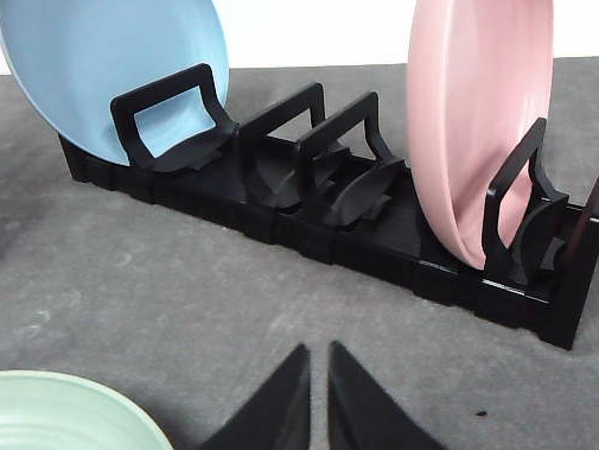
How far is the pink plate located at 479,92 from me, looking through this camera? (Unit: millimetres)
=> 336
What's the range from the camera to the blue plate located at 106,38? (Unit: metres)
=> 0.439
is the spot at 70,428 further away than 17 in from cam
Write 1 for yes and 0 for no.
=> 0
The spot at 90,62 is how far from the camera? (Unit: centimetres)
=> 43.0
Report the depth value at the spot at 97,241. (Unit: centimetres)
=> 38.2
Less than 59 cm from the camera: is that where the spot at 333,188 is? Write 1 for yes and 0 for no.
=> 1
